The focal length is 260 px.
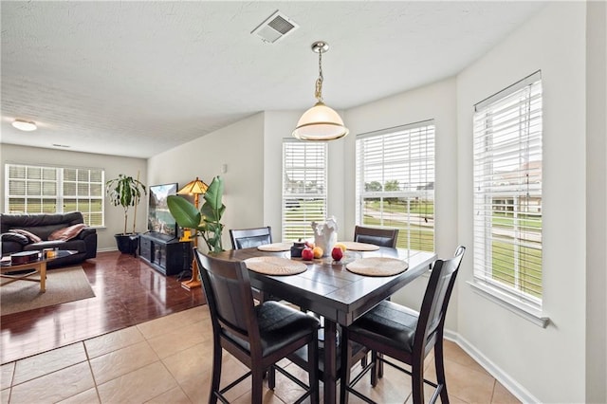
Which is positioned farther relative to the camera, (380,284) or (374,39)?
(374,39)

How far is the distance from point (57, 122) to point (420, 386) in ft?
18.0

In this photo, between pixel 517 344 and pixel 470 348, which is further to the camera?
pixel 470 348

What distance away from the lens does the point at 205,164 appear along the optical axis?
181 inches

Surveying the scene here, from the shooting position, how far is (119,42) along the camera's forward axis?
76.3 inches

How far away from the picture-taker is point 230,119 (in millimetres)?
3773

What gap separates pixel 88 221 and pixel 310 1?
7.32 metres

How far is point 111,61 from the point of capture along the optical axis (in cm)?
221

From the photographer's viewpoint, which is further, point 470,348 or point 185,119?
point 185,119

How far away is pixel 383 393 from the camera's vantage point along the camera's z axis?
1751mm

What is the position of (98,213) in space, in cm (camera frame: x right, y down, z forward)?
(-515, 30, 643)

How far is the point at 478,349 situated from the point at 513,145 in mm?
1664

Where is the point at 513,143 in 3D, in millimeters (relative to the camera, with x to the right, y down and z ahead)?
(1522, -423, 1856)

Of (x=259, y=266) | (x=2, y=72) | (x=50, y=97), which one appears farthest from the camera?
(x=50, y=97)

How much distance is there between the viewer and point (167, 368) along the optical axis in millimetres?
1988

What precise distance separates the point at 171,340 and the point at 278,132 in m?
2.60

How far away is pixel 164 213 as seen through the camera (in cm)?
546

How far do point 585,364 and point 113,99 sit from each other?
15.1 feet

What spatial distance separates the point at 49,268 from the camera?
180 inches

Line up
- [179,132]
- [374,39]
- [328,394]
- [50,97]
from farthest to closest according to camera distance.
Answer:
1. [179,132]
2. [50,97]
3. [374,39]
4. [328,394]

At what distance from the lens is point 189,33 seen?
6.06 ft

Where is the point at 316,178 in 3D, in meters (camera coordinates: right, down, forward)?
(0.17, -0.31, 3.42)

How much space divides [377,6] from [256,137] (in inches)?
89.4
